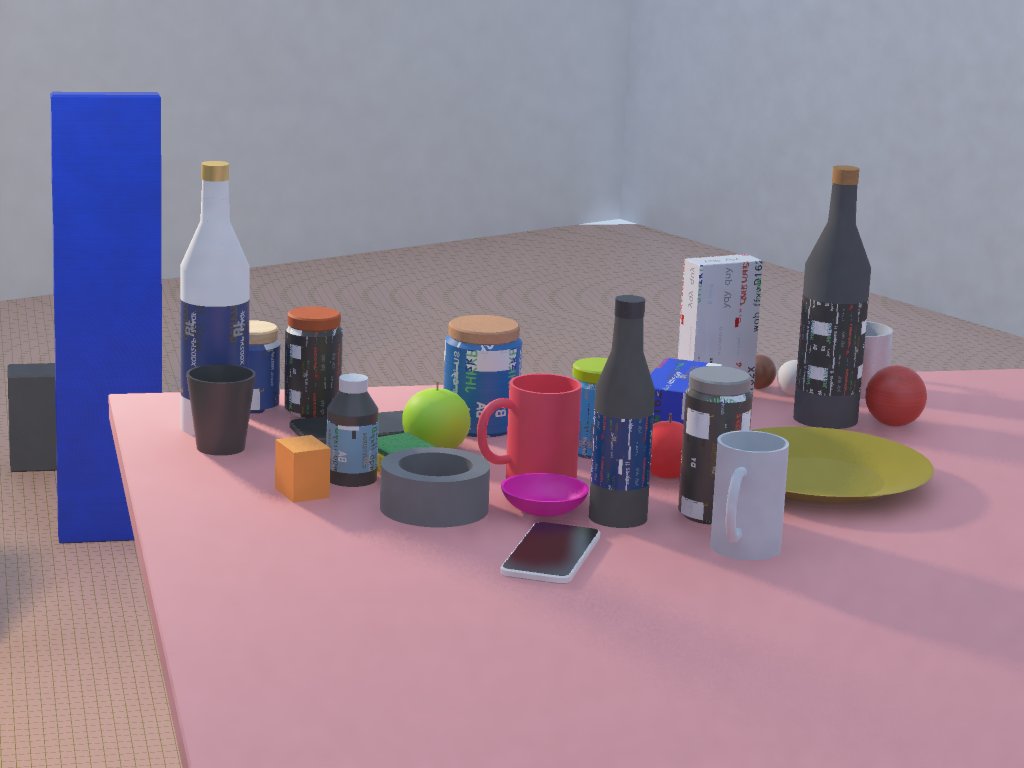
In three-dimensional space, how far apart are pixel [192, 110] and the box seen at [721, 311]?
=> Estimated: 3.89 m.
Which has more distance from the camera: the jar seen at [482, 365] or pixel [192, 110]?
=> Pixel [192, 110] is the farther one.
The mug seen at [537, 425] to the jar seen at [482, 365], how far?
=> It comes to 0.18 m.
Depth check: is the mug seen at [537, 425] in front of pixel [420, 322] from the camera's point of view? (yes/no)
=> Yes.
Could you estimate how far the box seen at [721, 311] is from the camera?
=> Somewhere near 2.67 m.
